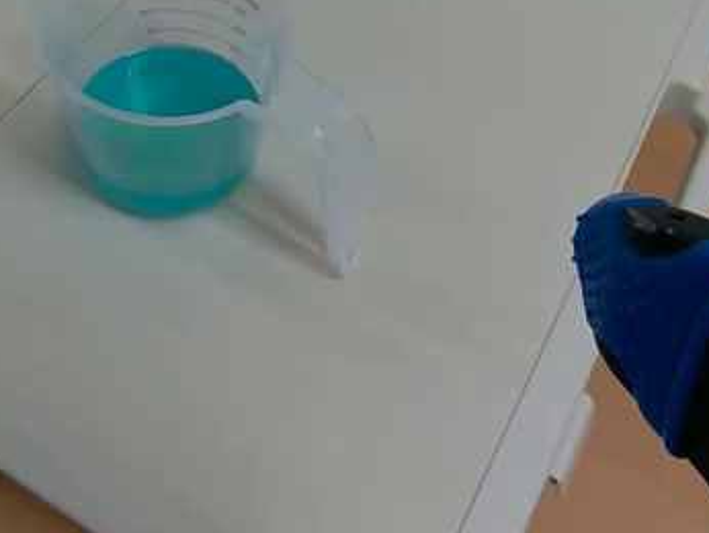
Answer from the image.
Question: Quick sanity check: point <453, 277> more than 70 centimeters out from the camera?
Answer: No.

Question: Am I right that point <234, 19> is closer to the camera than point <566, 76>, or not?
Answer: Yes.

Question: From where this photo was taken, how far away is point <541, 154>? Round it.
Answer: Around 40 centimeters.

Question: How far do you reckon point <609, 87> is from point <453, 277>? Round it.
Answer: Around 15 centimeters.

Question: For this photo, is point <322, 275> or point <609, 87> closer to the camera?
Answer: Point <322, 275>.

